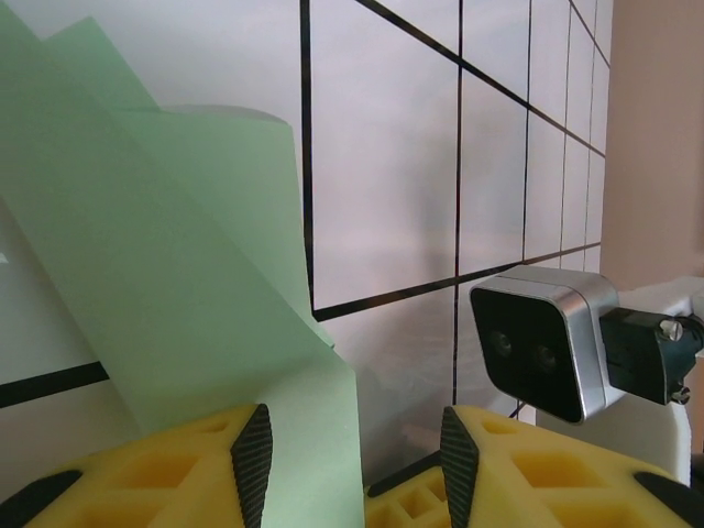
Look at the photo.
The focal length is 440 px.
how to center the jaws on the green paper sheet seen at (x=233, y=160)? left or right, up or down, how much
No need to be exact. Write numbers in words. Left by one inch, then up by two inches
